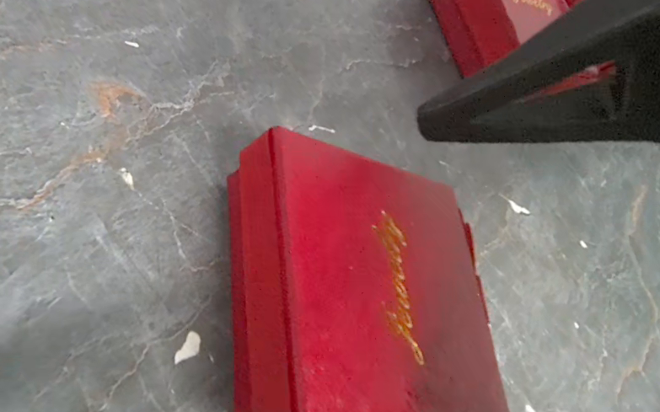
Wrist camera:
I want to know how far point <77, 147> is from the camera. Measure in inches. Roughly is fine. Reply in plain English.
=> Relative to the camera, point <77, 147> sits at a depth of 7 in.
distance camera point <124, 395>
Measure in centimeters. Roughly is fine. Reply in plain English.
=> Relative to the camera, point <124, 395> sits at a depth of 15 cm.
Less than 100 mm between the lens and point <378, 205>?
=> no
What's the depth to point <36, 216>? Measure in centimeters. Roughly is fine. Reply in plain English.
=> The distance between the lens and point <36, 216> is 15 cm.
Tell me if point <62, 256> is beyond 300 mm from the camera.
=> no
